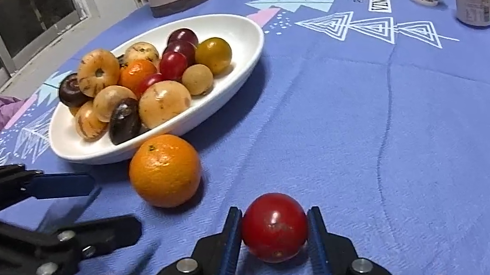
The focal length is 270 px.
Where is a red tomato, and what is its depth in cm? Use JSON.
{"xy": [275, 233], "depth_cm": 10.6}
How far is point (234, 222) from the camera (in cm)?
10.7
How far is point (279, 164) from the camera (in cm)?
17.8
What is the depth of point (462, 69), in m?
0.219
